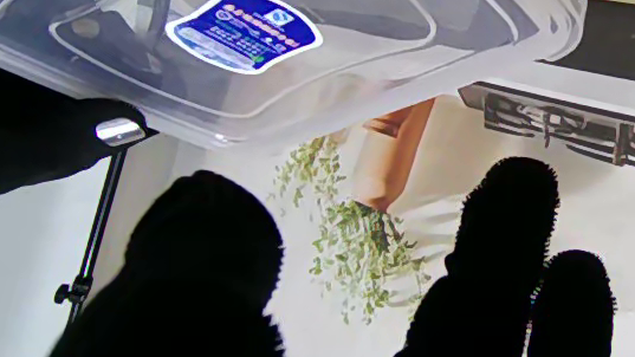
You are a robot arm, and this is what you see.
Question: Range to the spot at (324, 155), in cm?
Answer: Approx. 78.6 centimeters.

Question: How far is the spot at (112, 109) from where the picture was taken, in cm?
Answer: Approx. 31.8 centimeters.

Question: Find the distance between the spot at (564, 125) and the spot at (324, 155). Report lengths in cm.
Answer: Approx. 30.6 centimeters.

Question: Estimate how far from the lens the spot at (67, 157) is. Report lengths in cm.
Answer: Approx. 32.0 centimeters.

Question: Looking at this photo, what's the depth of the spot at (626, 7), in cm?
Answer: Approx. 52.7 centimeters.

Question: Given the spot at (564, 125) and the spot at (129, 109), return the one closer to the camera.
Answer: The spot at (129, 109).

